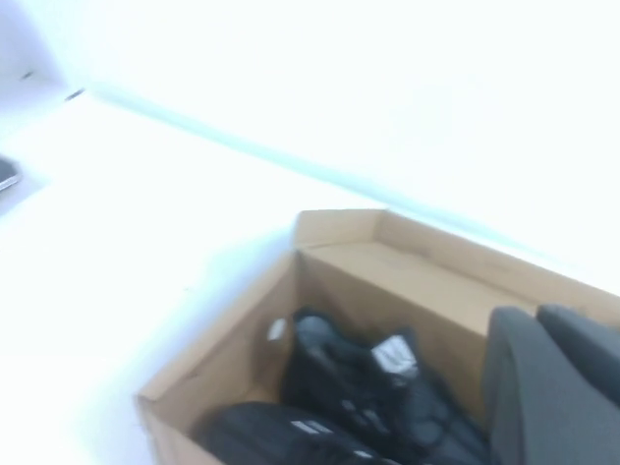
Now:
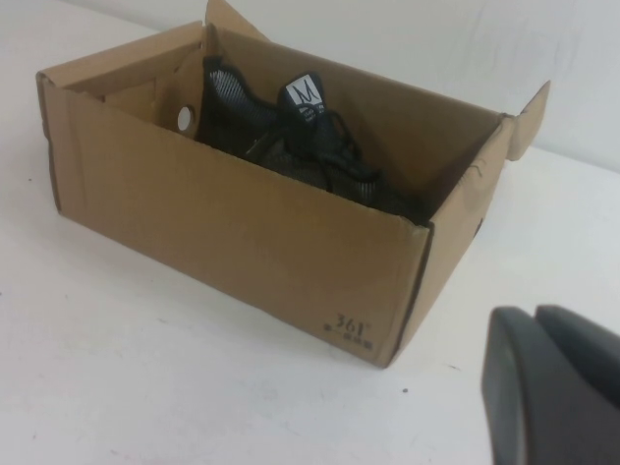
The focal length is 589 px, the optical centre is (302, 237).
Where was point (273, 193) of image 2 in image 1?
out of view
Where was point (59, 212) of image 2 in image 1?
out of view
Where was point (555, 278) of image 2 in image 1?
out of view
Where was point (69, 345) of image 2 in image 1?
out of view
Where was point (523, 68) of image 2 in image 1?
out of view
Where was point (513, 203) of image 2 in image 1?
out of view
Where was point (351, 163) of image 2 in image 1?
[449, 434]
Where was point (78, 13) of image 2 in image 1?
[169, 124]
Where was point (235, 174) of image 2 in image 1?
out of view
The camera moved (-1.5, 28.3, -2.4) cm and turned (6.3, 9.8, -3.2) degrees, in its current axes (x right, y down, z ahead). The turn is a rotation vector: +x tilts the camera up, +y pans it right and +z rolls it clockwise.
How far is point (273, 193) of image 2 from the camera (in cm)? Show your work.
Same point in image 1: out of view, so can't triangulate
Depth by eye ≈ 37.8 cm
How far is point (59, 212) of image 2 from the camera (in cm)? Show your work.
Same point in image 1: out of view, so can't triangulate
Depth by eye ≈ 52.3 cm
